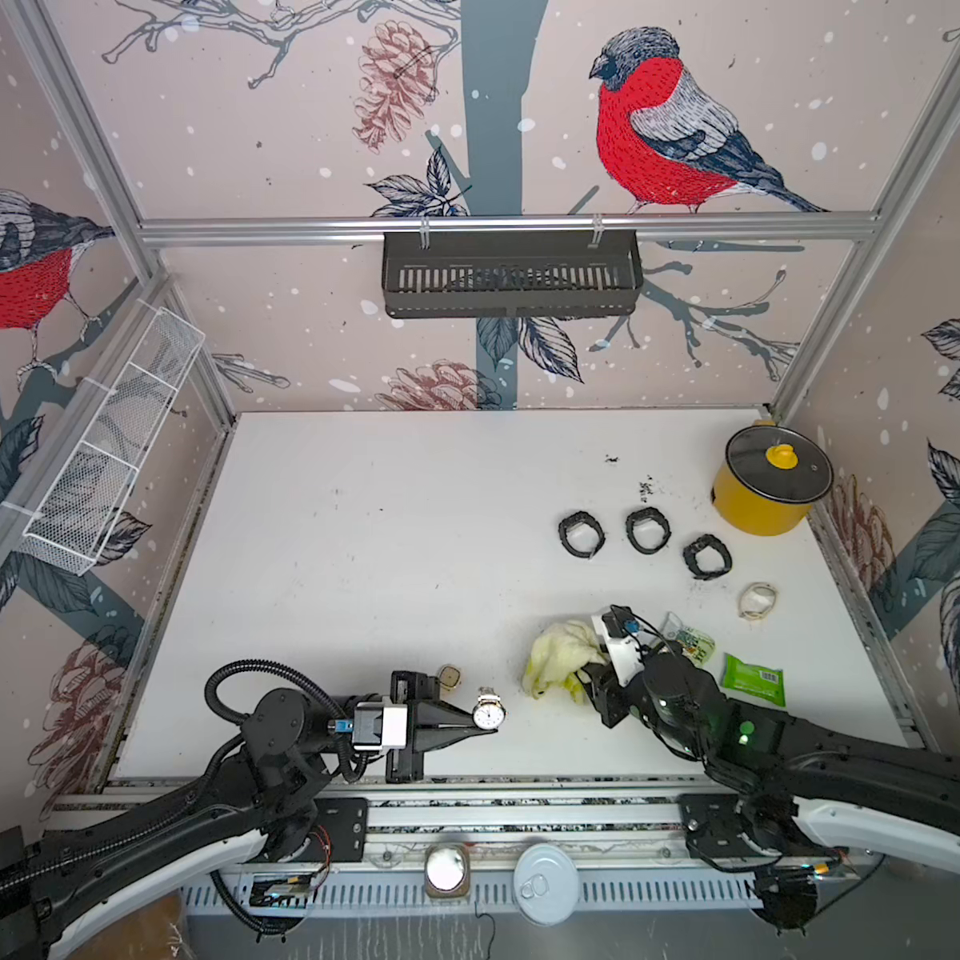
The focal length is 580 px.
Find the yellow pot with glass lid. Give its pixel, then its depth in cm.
(767, 478), 98.5 cm
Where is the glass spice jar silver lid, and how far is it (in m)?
(447, 863), 0.635 m
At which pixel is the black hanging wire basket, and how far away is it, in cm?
(464, 275), 108.3 cm
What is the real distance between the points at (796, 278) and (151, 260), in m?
1.114
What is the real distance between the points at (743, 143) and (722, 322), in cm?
33.0
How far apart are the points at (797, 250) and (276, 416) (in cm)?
105.1
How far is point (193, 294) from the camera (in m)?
1.051
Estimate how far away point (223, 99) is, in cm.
83.3
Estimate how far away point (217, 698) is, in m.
0.515
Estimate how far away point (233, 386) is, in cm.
122.6
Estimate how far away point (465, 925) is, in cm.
68.7
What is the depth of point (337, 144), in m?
0.876
